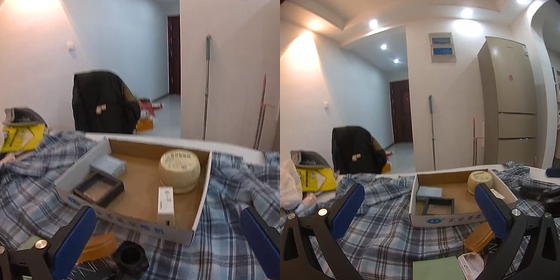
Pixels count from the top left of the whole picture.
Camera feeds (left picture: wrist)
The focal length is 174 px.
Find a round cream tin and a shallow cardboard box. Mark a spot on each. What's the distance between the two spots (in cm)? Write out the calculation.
Round cream tin: at (180, 170), depth ≈ 27.5 cm
Shallow cardboard box: at (133, 227), depth ≈ 22.3 cm
Offset across the image ≈ 10.2 cm
Depth offset = 27.5 - 22.3 = 5.2 cm
Straight-line distance = √(offset across the image² + depth offset²) = √(10.2² + 5.2²) = 11.4 cm
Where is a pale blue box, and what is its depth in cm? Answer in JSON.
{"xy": [108, 165], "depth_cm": 33.4}
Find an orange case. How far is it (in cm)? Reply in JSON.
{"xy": [98, 245], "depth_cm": 17.0}
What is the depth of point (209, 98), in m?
1.489
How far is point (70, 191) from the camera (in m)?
0.288
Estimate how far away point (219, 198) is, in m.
0.278
